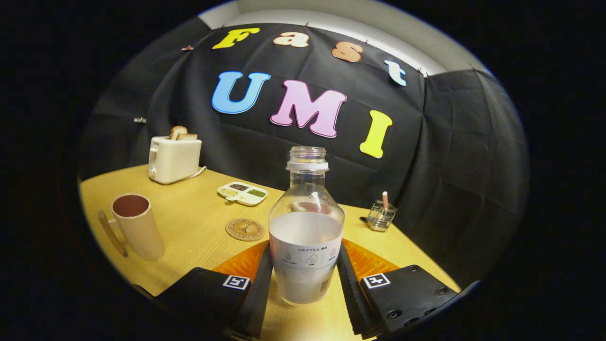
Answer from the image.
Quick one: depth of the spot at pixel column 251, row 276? 0.077 meters
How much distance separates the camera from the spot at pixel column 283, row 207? 0.106 meters
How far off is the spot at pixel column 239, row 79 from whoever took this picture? 0.634 meters
